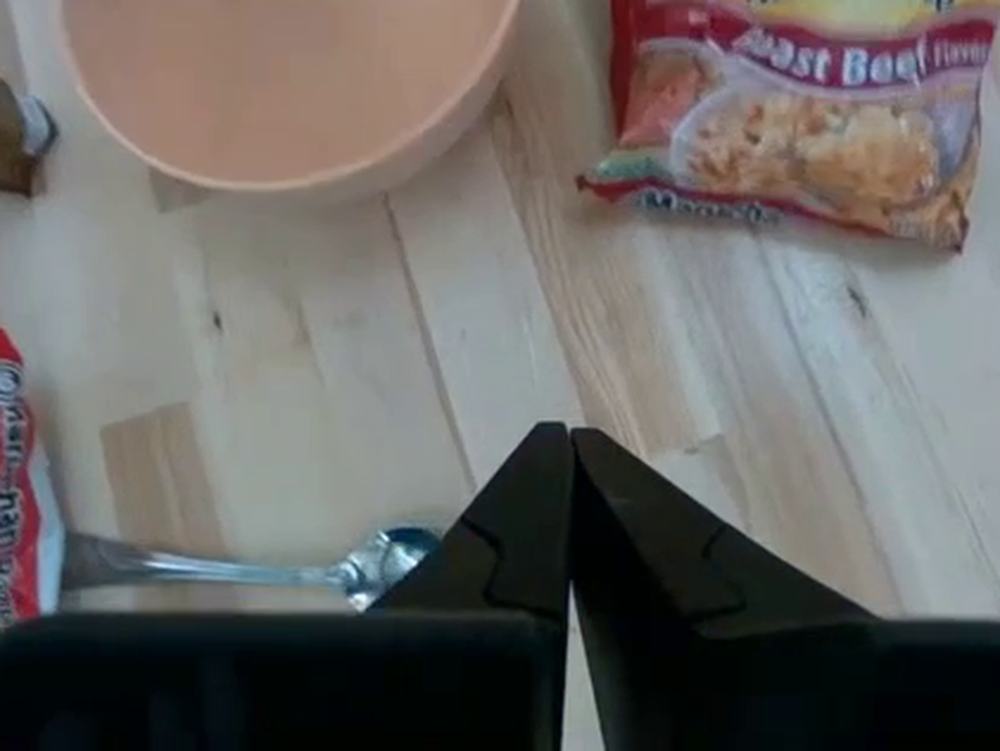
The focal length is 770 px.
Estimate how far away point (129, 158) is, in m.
0.309
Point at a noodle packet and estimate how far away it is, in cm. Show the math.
Location: (808, 3)
Edge pixels: (613, 46), (985, 71)
Size in pixels = √((985 - 613)² + (71 - 46)²) = 373 px
Physical size ≈ 11.5 cm
Distance = focal length × physical size / size in pixels = 770 × 11.5 / 373 = 23.7 cm
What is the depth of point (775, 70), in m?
0.229
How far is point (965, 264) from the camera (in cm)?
26.3
